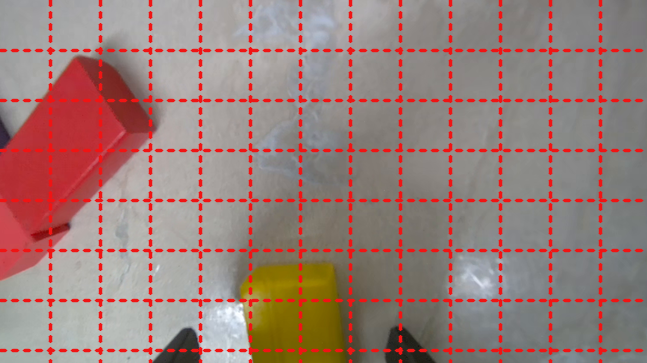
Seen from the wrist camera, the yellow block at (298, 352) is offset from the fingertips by 0.1 centimetres to the right.
